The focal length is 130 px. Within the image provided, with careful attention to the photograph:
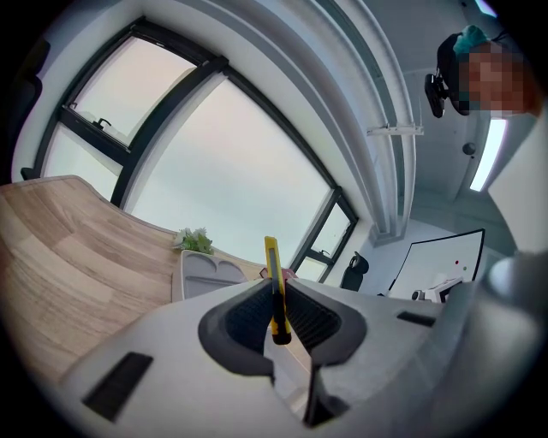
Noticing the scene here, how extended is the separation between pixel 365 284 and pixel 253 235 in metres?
2.507

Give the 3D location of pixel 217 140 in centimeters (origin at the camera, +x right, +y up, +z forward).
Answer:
(-38.2, 51.5, 75.2)

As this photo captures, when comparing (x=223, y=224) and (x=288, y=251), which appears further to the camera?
(x=288, y=251)

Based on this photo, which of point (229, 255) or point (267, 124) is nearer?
point (229, 255)

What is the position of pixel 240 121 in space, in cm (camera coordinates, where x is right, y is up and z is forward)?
(-24.7, 68.0, 78.0)

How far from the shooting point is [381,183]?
46.67 inches

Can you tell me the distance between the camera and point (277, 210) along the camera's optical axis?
1.164 meters

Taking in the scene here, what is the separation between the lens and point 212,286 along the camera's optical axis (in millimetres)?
257

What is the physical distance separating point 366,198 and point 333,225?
1.828 ft

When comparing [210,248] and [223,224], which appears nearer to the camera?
[210,248]

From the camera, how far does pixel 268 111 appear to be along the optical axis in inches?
32.45

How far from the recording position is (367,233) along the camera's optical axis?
69.58 inches

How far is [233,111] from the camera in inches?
28.75

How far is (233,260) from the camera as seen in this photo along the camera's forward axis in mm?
611

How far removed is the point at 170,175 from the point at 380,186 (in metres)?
1.986

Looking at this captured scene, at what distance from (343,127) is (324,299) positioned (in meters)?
1.226

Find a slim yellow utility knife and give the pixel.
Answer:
[275,273]

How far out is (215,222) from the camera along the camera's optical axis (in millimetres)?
902
